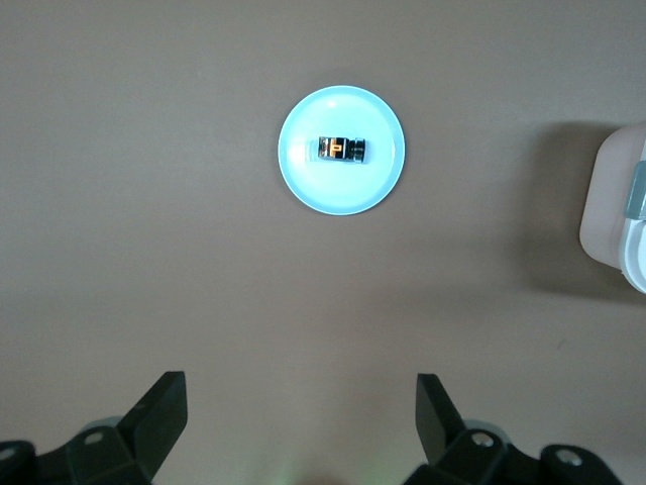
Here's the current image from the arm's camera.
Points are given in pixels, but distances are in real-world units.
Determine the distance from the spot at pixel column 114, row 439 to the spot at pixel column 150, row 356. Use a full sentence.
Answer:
A string stretched from the spot at pixel column 114, row 439 to the spot at pixel column 150, row 356 would measure 62.1 centimetres.
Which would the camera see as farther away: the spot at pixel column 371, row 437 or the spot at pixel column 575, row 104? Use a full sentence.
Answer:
Measured from the camera, the farther of the spot at pixel column 371, row 437 and the spot at pixel column 575, row 104 is the spot at pixel column 371, row 437.
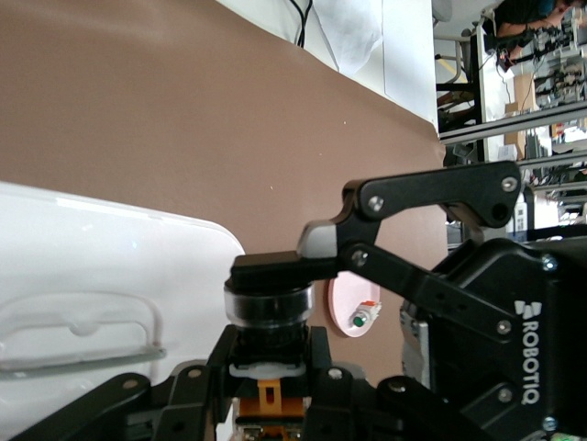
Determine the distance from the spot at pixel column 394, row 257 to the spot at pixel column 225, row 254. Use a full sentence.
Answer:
A string stretched from the spot at pixel column 394, row 257 to the spot at pixel column 225, row 254 would measure 25.0 centimetres.
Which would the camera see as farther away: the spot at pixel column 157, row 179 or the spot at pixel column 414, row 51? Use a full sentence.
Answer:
Measured from the camera, the farther of the spot at pixel column 157, row 179 and the spot at pixel column 414, row 51 is the spot at pixel column 414, row 51.
